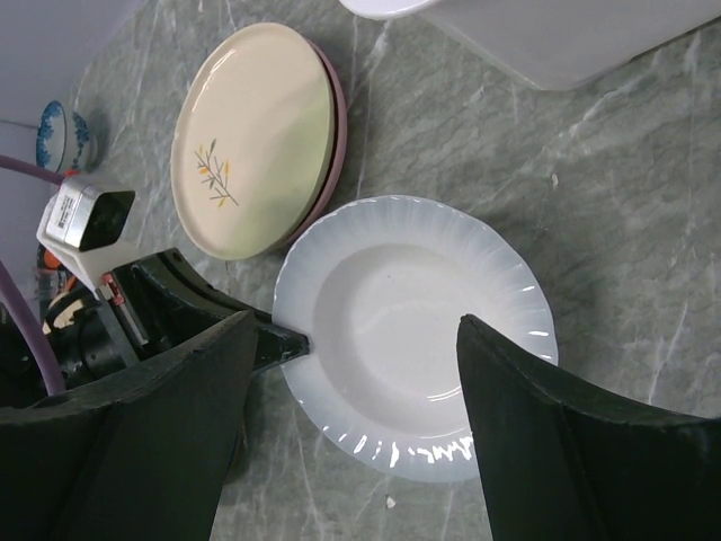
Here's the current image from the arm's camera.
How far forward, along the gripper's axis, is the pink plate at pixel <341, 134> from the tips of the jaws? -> To be level with the pink plate at pixel <341, 134>, the gripper must still advance 22.0 cm.
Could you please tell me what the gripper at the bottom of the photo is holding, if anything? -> The gripper's jaws are open and don't appear to be holding anything.
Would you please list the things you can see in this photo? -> There are a white fluted-rim dish, a cream plate with a sprig design on top of a pinkish one, a blue and white bowl, a pale container, a second black robot gripper and purple cables on a grey marbled surface.
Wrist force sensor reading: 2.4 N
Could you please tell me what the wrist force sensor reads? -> It reads 2.4 N.
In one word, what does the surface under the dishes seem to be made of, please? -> Marble
